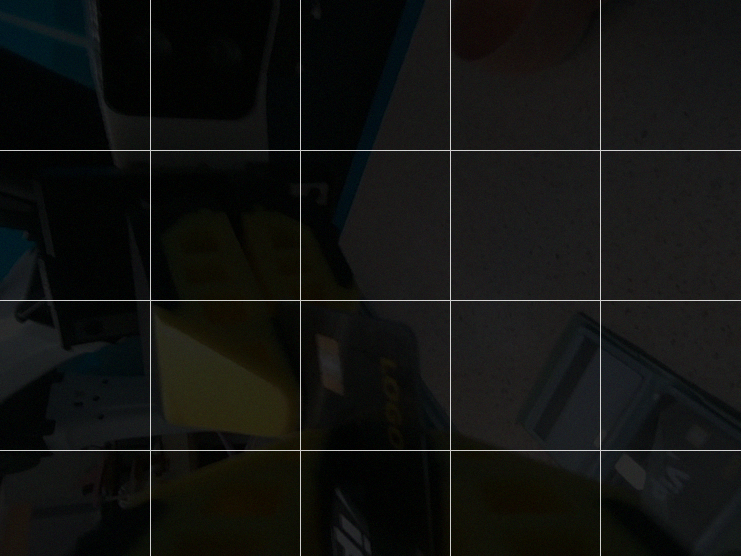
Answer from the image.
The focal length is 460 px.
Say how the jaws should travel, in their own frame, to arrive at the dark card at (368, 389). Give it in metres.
left: 0.002, up: 0.021 and back: 0.006
